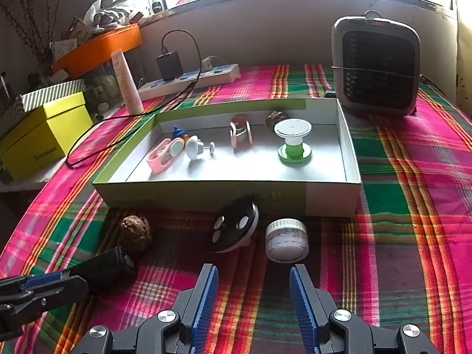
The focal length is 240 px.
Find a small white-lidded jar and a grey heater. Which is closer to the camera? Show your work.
Small white-lidded jar: at (286, 235), depth: about 14.0 cm
Grey heater: at (376, 53), depth: about 20.6 cm
Compare the depths: 14.0 < 20.6
Answer: small white-lidded jar
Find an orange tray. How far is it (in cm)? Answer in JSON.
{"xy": [96, 51], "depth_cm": 39.4}
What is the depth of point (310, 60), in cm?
51.2
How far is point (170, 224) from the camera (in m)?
0.19
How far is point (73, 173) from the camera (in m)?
0.31
